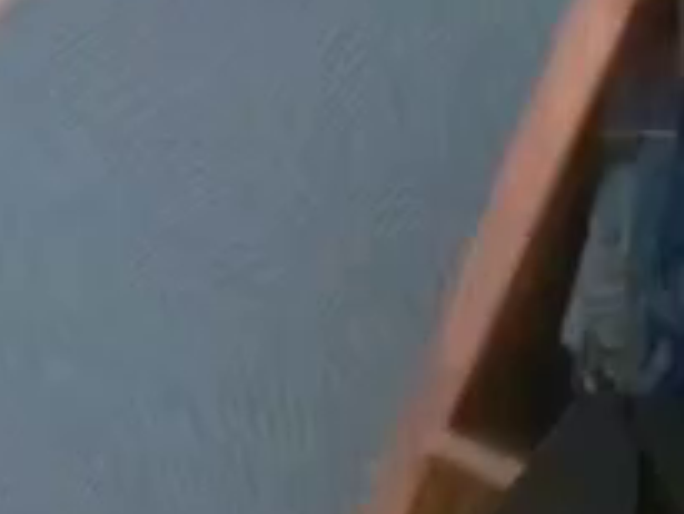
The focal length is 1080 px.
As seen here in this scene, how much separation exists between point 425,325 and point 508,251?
5.7cm

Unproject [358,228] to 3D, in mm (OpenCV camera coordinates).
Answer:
(4, -6, 216)

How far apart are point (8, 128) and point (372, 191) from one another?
0.082 m

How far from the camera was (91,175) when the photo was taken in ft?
0.774

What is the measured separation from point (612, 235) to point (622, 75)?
2.5 centimetres

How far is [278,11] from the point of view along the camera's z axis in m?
0.224

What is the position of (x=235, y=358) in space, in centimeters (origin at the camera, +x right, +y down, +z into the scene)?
(-2.0, 2.0, 22.3)

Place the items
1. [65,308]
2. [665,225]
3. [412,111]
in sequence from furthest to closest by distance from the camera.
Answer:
[65,308] → [412,111] → [665,225]

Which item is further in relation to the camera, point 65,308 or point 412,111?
point 65,308

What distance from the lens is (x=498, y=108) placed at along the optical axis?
208 mm

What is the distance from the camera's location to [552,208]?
155 millimetres

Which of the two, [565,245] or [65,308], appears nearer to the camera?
[565,245]

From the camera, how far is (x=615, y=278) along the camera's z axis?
0.140m

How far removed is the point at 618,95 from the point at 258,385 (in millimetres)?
101

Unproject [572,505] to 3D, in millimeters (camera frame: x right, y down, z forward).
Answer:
(17, 18, 77)

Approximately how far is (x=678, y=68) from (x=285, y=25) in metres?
0.099

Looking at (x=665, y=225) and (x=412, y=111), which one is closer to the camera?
(x=665, y=225)

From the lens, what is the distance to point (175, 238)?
22.9 cm

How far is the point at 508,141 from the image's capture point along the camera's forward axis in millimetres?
207

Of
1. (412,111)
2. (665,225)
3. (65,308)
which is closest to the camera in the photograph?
(665,225)

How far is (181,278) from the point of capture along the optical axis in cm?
22.8

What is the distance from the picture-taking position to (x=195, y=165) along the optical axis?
0.228 meters

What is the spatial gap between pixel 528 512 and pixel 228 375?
151 millimetres
